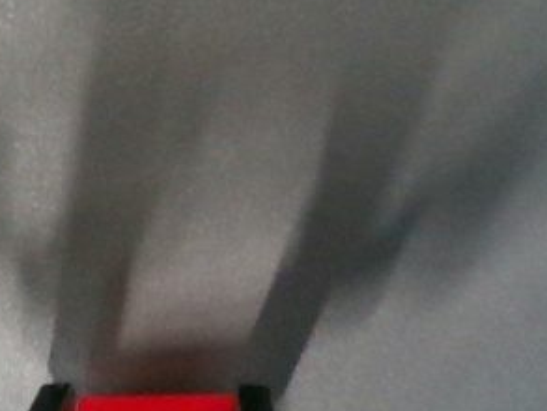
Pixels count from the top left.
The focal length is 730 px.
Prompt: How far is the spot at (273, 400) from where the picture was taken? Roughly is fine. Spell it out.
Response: Six inches.

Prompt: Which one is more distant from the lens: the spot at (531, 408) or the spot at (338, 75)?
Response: The spot at (531, 408).

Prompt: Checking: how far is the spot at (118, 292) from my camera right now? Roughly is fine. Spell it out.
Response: Five inches.

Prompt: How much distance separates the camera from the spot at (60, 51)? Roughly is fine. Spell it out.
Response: Four inches.

